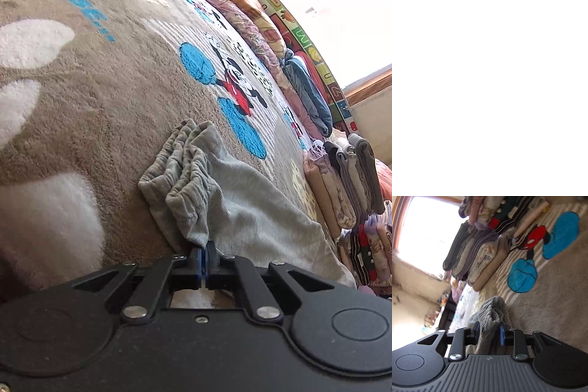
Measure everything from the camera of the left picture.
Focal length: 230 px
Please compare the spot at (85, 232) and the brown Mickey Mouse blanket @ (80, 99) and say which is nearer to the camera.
the spot at (85, 232)
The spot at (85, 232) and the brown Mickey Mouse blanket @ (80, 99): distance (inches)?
about 3.4 inches
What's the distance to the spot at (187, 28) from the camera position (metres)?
about 0.362 metres
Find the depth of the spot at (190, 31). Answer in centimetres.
about 36.3 centimetres
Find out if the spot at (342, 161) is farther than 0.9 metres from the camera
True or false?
false
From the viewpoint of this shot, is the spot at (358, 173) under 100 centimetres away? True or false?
true
